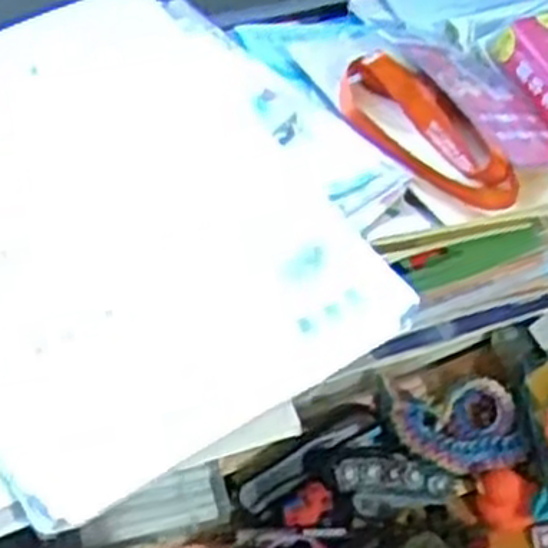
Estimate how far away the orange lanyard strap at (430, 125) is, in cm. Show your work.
Edge pixels: (344, 69), (517, 202)
Real size ≈ 13.1 cm
Size in pixels = sqrt((517 - 344)^2 + (202 - 69)^2) = 218 px
Focal length ≈ 1040 px
Depth = focal length * real size / size in pixels = 1040 * 13.1 / 218 = 62.5 cm
